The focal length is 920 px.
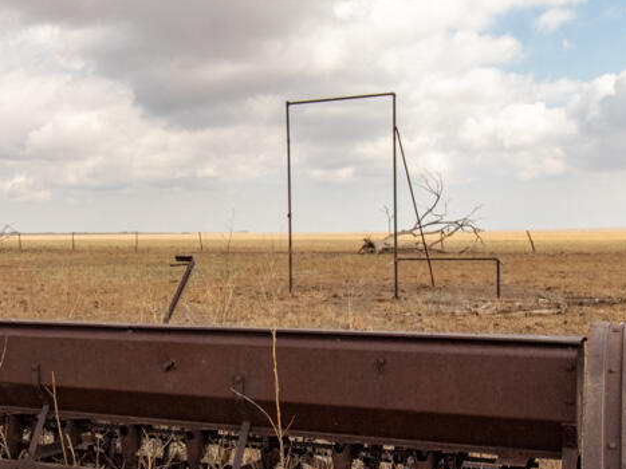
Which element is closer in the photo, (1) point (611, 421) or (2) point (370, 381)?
(1) point (611, 421)

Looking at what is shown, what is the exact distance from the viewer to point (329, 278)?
27.5 meters

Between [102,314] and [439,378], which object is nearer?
[439,378]

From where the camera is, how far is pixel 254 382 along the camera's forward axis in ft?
12.5

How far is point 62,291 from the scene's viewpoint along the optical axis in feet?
68.6

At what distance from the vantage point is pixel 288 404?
3792 millimetres

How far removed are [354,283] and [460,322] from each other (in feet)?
30.3

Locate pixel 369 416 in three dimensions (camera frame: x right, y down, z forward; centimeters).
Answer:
(22, 74, 372)

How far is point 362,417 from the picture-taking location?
373 centimetres

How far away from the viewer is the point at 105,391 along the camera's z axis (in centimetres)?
401

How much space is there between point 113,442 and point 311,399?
134 centimetres

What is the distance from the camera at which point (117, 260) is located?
137 ft

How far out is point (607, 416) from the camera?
3.04m

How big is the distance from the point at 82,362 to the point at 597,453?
222cm

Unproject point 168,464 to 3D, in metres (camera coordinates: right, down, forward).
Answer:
(-0.74, 1.19, 4.59)

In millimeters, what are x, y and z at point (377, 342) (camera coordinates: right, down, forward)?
(246, 433, 3671)

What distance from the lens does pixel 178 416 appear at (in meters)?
4.02

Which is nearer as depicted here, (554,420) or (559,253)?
(554,420)

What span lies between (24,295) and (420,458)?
1772cm

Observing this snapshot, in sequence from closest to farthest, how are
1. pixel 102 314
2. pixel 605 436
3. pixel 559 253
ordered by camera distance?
pixel 605 436
pixel 102 314
pixel 559 253

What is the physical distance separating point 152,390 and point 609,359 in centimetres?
186

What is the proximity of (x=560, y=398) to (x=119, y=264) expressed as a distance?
35028mm

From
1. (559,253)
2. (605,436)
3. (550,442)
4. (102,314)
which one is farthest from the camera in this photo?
(559,253)
